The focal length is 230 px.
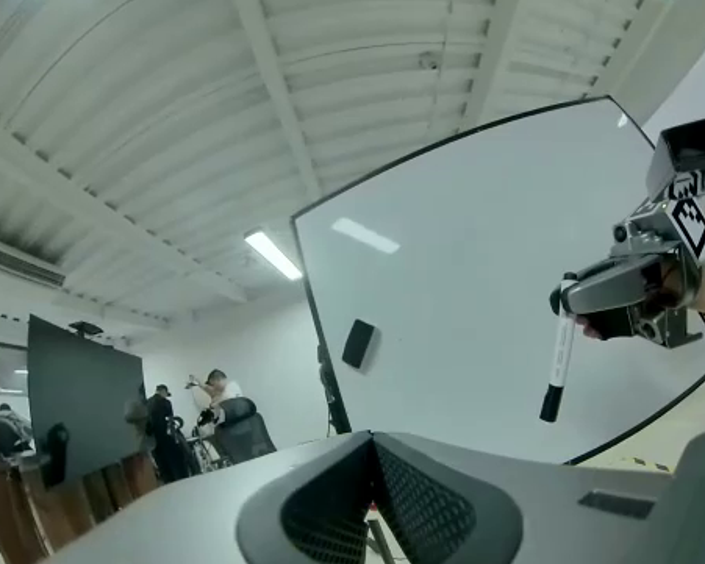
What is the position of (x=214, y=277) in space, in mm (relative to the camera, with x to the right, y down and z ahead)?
(-1966, -99, 3165)

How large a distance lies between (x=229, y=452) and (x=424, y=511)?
170.2 centimetres

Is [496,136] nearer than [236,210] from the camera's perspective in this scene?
Yes

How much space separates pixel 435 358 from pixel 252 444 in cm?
154.9

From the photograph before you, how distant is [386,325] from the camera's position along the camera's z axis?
55.3 cm

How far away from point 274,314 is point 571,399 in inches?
154.78

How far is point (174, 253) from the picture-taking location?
7.895 feet

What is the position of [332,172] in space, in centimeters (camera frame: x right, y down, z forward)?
(-20.4, -106.3, 221.7)

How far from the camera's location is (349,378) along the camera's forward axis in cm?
55.9

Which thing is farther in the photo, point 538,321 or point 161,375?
point 161,375

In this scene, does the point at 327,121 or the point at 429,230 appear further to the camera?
the point at 327,121

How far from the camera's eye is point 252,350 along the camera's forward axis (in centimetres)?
367.5

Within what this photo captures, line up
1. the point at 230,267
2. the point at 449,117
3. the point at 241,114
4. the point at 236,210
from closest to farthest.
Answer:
1. the point at 241,114
2. the point at 449,117
3. the point at 236,210
4. the point at 230,267

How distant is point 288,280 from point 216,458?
110.12 inches

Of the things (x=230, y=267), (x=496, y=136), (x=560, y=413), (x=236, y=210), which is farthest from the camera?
(x=230, y=267)

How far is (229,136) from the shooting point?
5.075 ft

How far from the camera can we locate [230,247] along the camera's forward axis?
9.228ft

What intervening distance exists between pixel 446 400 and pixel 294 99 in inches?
76.41

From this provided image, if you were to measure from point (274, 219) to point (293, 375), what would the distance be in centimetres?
233.1

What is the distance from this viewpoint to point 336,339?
598mm

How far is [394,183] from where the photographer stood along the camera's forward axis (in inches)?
25.22

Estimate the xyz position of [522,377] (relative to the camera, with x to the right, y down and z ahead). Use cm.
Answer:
(36.7, 20.0, 40.5)

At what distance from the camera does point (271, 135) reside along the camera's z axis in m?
1.659
